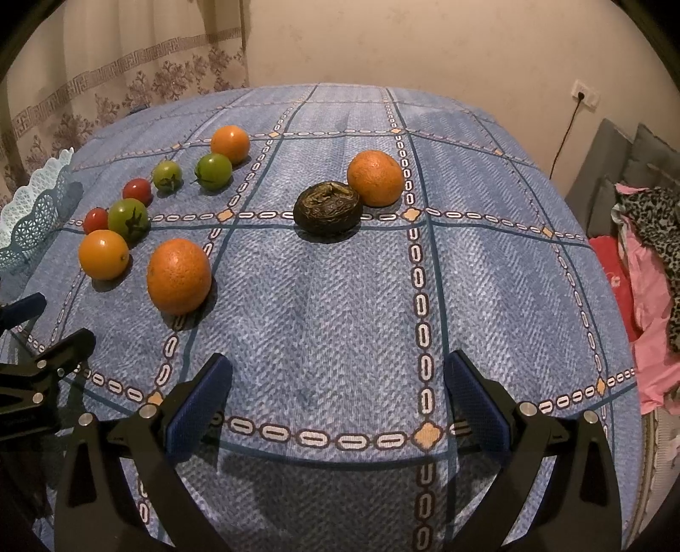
Turn this picture upside down. Is the red fruit seen at (138, 188) then on the right or left of the shrivelled dark fruit seen at (329, 207)?
right
For someone standing across from the camera and looking straight back at it, is the shrivelled dark fruit seen at (329, 207) to the right or left of the red fruit seen at (138, 188)?
left
